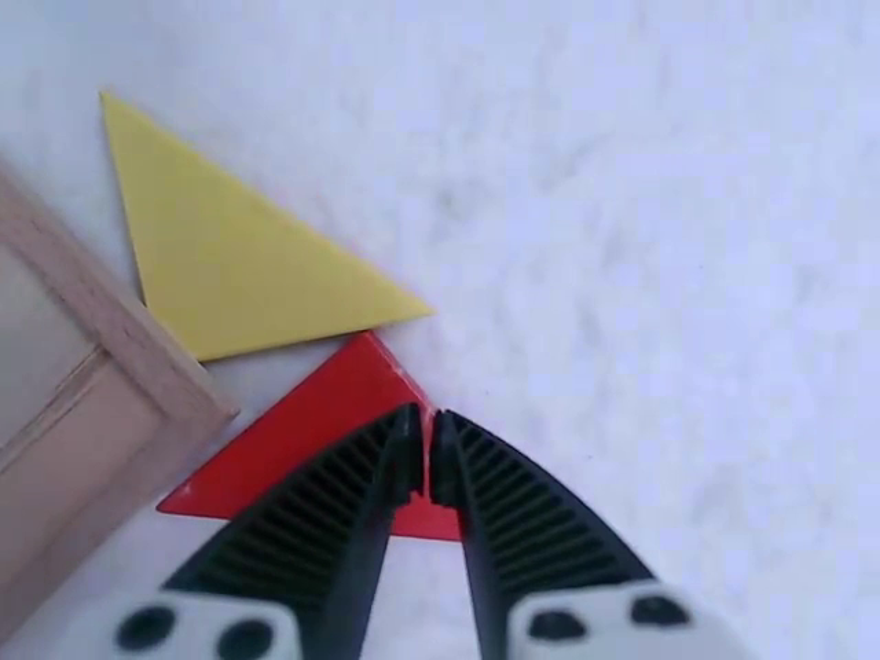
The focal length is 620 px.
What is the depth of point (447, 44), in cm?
15.3
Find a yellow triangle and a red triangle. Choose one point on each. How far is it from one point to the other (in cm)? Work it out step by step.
Yellow triangle: at (239, 278), depth ~ 15.2 cm
Red triangle: at (362, 384), depth ~ 15.1 cm
Offset in the image plane ~ 4.0 cm
Depth offset = 15.2 - 15.1 = 0.1 cm
Total distance = sqrt(offset in the image plane**2 + depth offset**2) = sqrt(4.0**2 + 0.1**2) = 4.0 cm
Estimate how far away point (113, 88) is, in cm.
15.7
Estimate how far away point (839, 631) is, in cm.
15.6
